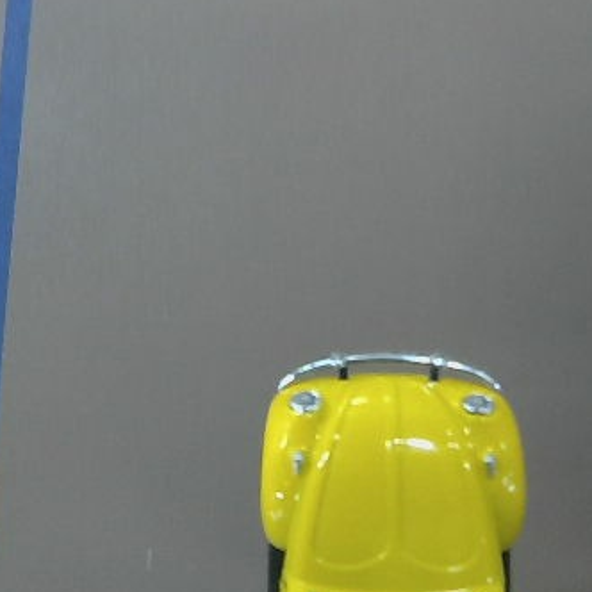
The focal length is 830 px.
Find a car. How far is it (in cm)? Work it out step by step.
Pixel: (394, 493)
Edges: (261, 499), (525, 499)
Apparent size = 525 - 261 = 264 px
Actual size ~ 4.5 cm
Depth = focal length * actual size / apparent size = 830 * 4.5 / 264 = 14.1 cm
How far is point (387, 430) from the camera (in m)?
0.13
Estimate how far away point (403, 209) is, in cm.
26.2
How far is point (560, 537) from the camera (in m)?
0.23
